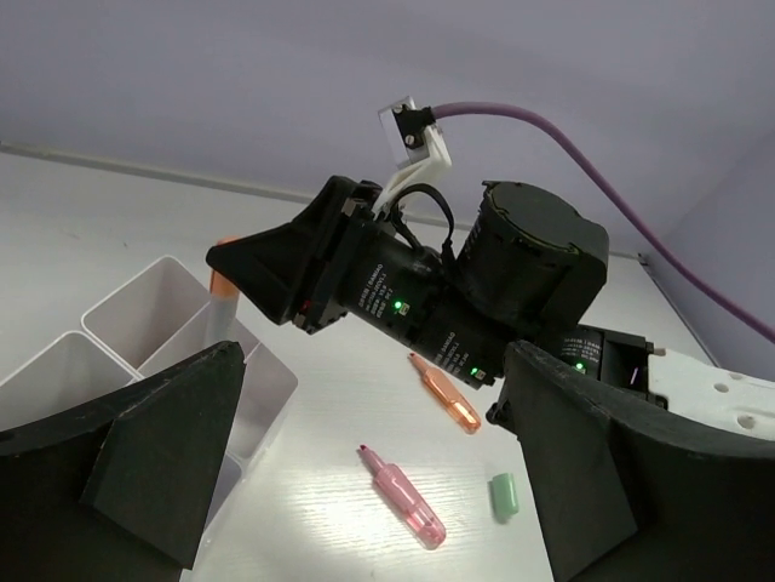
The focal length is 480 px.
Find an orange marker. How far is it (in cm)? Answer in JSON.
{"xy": [458, 406], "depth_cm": 54.5}
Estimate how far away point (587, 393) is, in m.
0.10
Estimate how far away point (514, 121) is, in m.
0.74
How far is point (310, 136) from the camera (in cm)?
70.3
